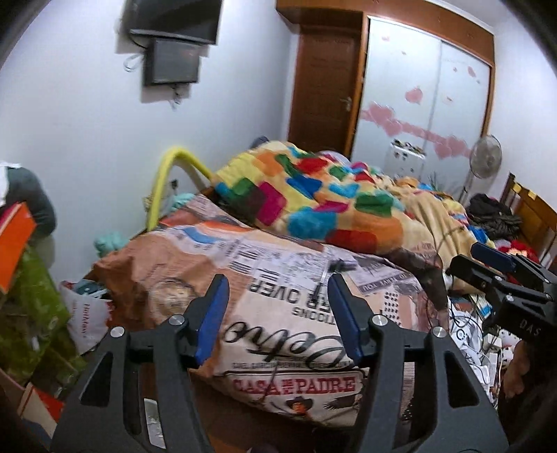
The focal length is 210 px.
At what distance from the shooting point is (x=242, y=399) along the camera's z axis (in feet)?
1.17

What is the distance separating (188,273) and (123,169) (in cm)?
88.4

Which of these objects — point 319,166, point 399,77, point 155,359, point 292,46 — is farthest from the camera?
point 292,46

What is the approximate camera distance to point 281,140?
291.9 cm

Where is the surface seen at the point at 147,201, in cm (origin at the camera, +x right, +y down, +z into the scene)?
(-82.6, -14.3, 115.7)

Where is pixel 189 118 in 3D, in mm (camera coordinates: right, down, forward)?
(-614, -728, 1249)

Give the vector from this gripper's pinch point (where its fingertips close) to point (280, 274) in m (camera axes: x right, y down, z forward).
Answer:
(0.005, 0.088, 0.388)

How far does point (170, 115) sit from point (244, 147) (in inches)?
40.94

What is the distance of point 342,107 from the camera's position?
2418mm

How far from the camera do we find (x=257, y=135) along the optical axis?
88.41 inches

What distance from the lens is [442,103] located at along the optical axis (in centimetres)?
142.9

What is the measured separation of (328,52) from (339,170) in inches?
88.77

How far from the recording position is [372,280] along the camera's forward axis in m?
0.51

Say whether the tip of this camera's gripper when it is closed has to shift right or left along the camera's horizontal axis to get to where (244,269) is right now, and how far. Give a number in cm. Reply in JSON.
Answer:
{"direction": "left", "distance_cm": 8.4}

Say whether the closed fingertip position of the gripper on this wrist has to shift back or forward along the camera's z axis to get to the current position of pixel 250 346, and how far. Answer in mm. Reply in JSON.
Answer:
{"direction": "forward", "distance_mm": 248}

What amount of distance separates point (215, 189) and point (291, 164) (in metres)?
0.38

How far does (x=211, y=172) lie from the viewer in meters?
1.58

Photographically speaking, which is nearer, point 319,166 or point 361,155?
point 319,166

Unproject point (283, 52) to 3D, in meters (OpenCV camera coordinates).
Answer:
(0.058, -2.156, 2.039)

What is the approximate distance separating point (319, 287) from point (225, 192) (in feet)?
1.84

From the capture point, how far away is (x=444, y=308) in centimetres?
46.9

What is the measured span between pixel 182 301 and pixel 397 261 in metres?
0.61

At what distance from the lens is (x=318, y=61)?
218.2 cm

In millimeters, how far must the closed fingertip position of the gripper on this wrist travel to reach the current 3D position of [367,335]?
69

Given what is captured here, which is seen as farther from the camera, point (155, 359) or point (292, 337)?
point (292, 337)

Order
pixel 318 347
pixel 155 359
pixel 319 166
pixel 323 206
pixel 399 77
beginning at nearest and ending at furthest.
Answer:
1. pixel 155 359
2. pixel 318 347
3. pixel 323 206
4. pixel 319 166
5. pixel 399 77

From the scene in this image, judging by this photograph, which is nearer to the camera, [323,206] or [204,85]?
[323,206]
